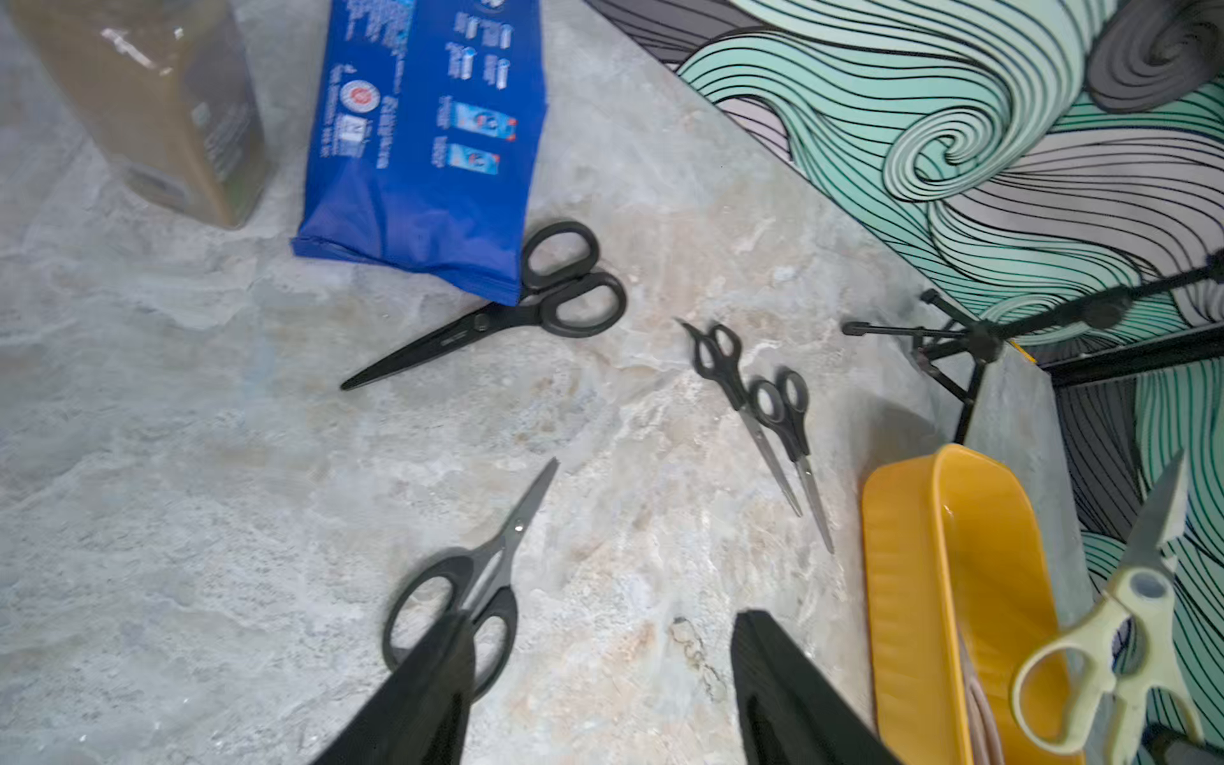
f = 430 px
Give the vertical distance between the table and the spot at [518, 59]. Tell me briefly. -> Its height is 4.9 cm.
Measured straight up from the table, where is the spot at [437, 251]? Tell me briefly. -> Its height is 2.1 cm.
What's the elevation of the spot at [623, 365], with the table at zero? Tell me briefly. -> It's 0.0 cm up.
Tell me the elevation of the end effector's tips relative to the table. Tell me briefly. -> The drop is 14.0 cm.
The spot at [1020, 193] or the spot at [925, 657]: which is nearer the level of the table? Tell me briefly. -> The spot at [925, 657] is lower.
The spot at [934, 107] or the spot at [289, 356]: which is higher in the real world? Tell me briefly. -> It's the spot at [934, 107].
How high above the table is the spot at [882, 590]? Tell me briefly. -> Its height is 1.7 cm.
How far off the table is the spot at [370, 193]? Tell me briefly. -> Its height is 2.6 cm.
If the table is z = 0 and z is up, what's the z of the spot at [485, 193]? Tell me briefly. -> Its height is 3.9 cm.
